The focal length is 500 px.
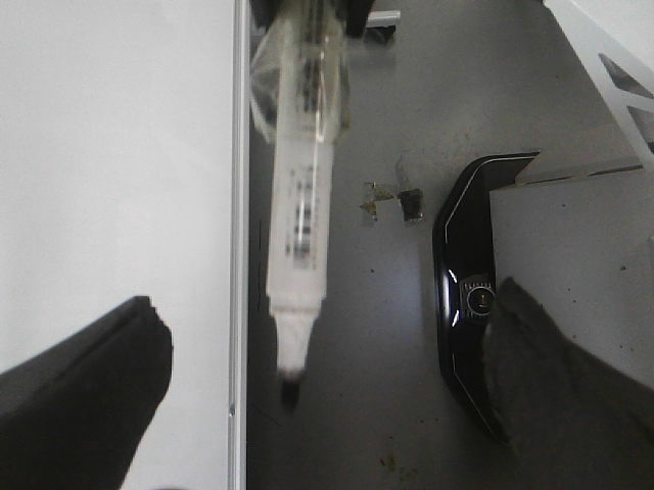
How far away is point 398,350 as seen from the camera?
41.79 inches

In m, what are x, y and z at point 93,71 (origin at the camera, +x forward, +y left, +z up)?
(0.342, 0.158, 0.102)

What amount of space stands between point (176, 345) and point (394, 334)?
751 millimetres

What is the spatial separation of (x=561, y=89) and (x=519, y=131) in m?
0.125

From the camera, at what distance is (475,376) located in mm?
916

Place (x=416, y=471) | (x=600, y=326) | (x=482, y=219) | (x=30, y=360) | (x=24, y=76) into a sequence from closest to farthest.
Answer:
(x=30, y=360), (x=24, y=76), (x=600, y=326), (x=482, y=219), (x=416, y=471)

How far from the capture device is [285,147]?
124 millimetres

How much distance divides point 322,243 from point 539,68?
3.687 feet

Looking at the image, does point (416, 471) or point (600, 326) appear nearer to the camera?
point (600, 326)

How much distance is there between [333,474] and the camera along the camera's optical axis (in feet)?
3.465

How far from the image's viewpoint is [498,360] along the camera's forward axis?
100 mm

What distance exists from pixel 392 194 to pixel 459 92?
270mm

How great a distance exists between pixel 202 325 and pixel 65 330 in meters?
0.103

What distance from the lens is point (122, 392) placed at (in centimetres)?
8.8

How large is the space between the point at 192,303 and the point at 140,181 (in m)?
0.101

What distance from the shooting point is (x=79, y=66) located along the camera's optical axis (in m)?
0.335

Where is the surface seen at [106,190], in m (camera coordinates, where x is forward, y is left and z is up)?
(0.344, 0.151, 0.022)

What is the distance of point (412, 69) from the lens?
1135 millimetres

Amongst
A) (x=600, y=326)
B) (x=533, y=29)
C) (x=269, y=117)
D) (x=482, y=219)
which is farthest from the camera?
(x=533, y=29)

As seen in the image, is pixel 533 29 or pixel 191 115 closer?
pixel 191 115

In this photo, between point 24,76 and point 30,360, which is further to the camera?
point 24,76

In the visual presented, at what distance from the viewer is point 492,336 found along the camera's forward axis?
104mm

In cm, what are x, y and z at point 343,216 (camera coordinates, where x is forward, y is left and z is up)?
(111.4, -3.6, 1.2)
